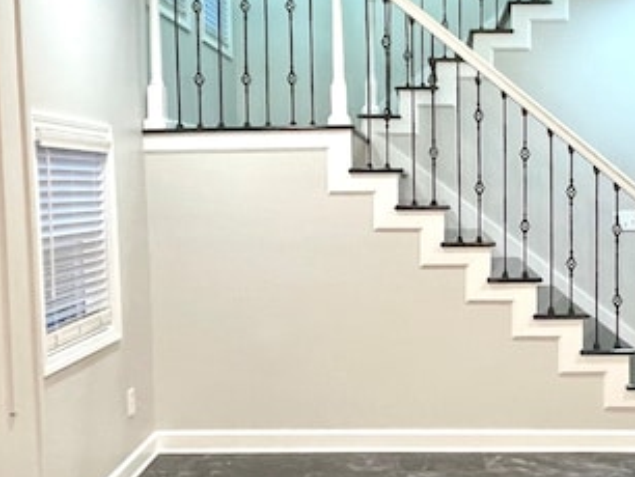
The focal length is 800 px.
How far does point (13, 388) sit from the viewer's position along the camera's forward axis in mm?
2935

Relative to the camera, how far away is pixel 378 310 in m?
4.27

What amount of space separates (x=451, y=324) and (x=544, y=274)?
1134mm

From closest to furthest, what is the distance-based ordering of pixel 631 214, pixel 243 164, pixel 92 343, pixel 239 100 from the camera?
pixel 92 343 → pixel 243 164 → pixel 631 214 → pixel 239 100

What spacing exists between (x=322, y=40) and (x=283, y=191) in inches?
103

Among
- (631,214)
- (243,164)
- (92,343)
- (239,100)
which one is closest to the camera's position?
(92,343)

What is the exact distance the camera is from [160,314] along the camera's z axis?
4415 mm

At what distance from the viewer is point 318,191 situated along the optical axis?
4263 mm

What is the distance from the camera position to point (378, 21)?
631cm

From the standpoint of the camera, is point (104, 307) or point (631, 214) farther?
point (631, 214)

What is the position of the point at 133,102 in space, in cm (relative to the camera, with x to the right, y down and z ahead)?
(-92, -69, 419)

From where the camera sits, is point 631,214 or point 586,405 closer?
point 586,405

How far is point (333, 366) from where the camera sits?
4.32 m

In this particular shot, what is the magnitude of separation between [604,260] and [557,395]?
53.3 inches

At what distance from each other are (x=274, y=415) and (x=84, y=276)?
4.41ft

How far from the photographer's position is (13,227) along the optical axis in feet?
9.82

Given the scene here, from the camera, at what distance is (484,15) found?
5883mm

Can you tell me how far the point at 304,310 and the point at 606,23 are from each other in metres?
2.75

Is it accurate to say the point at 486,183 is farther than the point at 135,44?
Yes

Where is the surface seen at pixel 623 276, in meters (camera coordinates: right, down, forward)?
(2.09, 0.26, 5.24)

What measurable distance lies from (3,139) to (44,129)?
314 millimetres

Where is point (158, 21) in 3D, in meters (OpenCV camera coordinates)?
(-0.84, -1.17, 4.42)

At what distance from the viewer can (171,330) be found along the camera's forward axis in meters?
4.42
